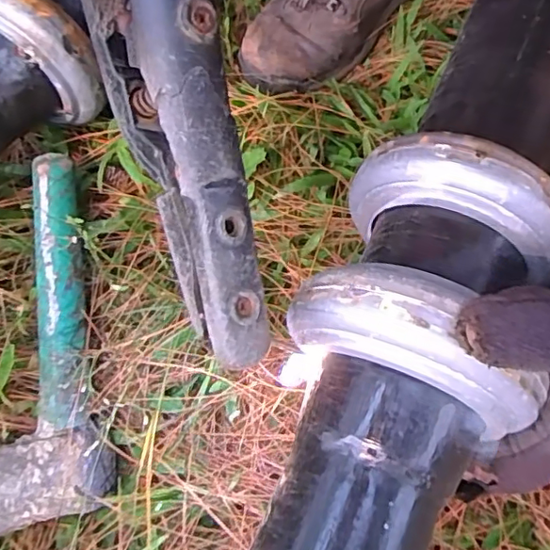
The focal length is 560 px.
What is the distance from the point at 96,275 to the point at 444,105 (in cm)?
27.9

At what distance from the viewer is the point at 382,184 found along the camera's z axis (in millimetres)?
298

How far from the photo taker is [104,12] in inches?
8.87

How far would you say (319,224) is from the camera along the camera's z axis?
43.6 centimetres

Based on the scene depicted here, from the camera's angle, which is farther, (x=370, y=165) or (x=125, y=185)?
(x=125, y=185)

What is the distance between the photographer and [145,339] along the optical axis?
40.7 cm

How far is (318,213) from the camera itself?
0.44 metres

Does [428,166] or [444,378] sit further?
[428,166]

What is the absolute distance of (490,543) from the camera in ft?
1.09

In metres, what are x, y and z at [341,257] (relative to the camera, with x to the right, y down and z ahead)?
(0.051, -0.014, 0.421)

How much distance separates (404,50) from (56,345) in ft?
1.31

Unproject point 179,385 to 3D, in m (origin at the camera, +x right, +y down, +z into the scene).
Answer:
(-0.066, 0.076, 0.401)

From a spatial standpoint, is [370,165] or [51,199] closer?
[370,165]

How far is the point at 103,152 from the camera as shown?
477 millimetres

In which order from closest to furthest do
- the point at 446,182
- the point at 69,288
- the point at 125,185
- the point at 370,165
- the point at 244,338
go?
the point at 244,338 → the point at 446,182 → the point at 370,165 → the point at 69,288 → the point at 125,185

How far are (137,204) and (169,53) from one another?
25.3 centimetres

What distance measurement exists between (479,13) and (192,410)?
0.34 m

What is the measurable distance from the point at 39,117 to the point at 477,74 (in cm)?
34.2

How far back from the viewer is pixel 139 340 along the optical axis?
406 millimetres

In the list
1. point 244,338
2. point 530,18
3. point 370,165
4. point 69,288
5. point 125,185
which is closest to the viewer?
point 244,338

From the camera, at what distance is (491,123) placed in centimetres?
31.4

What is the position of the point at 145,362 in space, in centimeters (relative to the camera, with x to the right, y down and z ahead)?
(-9.0, 6.0, 40.2)

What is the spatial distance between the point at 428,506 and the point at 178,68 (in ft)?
0.70
